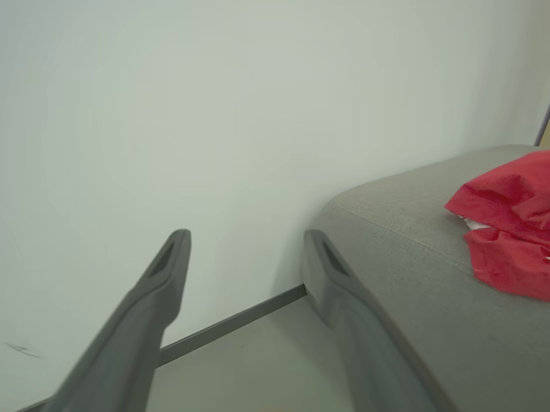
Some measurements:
The distance between the lens and the surface at (x=216, y=272) is 57.3 centimeters.
From where the picture was taken, the surface at (x=537, y=220) is about 34.9 centimeters away.
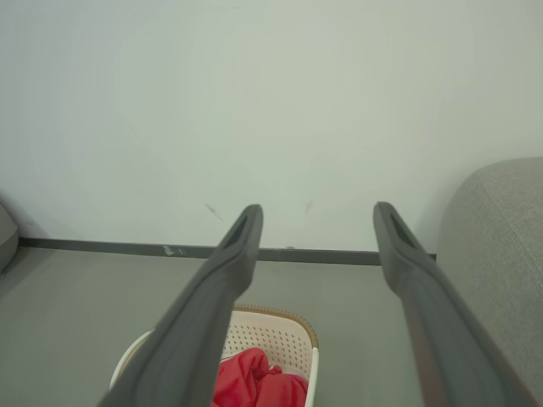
The distance between the lens and the surface at (x=141, y=19) is 50.6 centimeters.
From where the picture was taken, the surface at (x=139, y=286) is about 81.0 centimeters away.
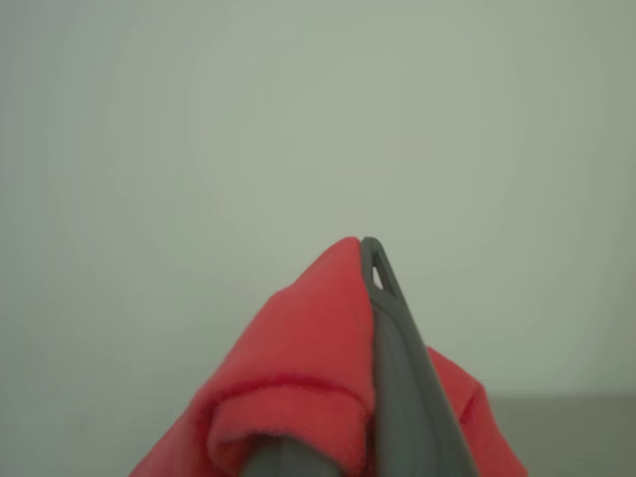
The distance between the lens and the surface at (x=505, y=119) is 44.4 centimeters.
From where the picture was taken, the surface at (x=491, y=231) is about 49.1 centimeters away.
